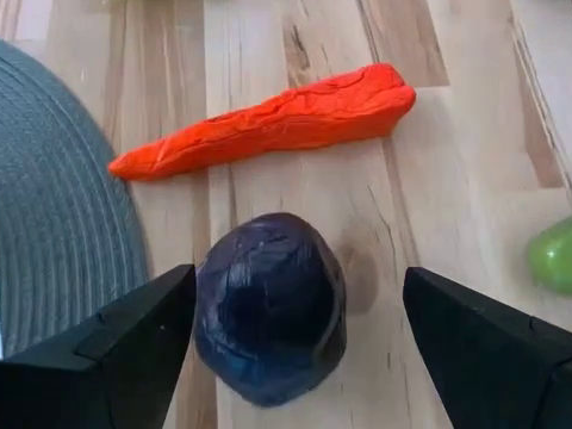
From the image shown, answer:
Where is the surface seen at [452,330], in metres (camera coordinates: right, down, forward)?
(0.036, 0.025, 0.084)

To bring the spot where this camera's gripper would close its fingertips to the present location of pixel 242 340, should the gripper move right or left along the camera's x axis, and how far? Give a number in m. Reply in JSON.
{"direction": "left", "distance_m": 0.019}

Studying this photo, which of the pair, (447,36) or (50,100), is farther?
(447,36)

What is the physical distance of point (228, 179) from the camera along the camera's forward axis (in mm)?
186

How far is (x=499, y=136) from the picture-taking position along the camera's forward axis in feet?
0.662

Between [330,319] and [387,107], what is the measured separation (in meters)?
0.103

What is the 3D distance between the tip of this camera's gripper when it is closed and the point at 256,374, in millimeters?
31

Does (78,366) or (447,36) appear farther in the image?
(447,36)

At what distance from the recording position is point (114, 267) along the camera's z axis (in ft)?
0.551

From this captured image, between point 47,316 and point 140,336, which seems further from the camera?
point 47,316

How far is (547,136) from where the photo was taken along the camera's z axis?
0.203 meters

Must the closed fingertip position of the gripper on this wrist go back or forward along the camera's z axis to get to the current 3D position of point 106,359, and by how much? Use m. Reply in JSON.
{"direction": "back", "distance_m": 0.051}

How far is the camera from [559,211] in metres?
0.189

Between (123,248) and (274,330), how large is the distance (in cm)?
9.3

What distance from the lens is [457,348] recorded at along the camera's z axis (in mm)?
83

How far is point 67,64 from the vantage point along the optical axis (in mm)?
204

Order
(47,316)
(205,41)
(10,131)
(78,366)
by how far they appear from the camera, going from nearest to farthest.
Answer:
(78,366)
(47,316)
(10,131)
(205,41)

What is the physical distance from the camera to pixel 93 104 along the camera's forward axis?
7.73 inches

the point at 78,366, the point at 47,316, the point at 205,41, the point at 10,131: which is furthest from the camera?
the point at 205,41

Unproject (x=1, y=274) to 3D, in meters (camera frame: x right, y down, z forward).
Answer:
(-0.125, 0.027, 0.164)

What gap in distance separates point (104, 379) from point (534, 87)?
24.4 centimetres

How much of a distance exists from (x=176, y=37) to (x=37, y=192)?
0.362 feet

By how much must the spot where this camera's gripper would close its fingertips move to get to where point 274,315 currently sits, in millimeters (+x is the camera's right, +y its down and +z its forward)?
(-10, 9, 3)

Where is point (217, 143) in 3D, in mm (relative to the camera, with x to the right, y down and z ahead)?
(-31, -32, 173)

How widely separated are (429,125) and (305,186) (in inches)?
2.91

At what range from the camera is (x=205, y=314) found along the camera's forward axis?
0.377 feet

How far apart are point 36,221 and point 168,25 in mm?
127
